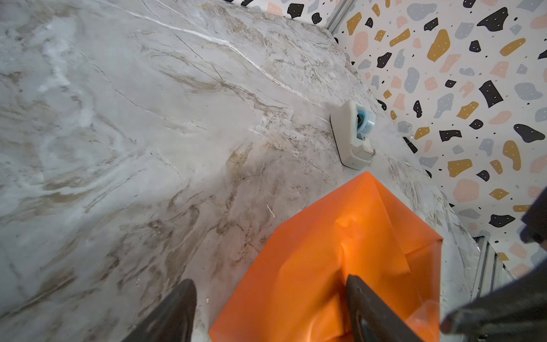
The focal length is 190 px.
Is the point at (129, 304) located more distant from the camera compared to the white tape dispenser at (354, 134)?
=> No
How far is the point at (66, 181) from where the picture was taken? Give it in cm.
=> The point at (66, 181) sits about 16.0 centimeters away.
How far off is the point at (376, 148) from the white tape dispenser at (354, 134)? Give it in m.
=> I get 0.127 meters.
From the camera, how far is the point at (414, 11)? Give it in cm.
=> Approximately 52.3 centimeters.
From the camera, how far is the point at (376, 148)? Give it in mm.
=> 442 millimeters from the camera.
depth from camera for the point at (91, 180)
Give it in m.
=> About 0.169 meters.
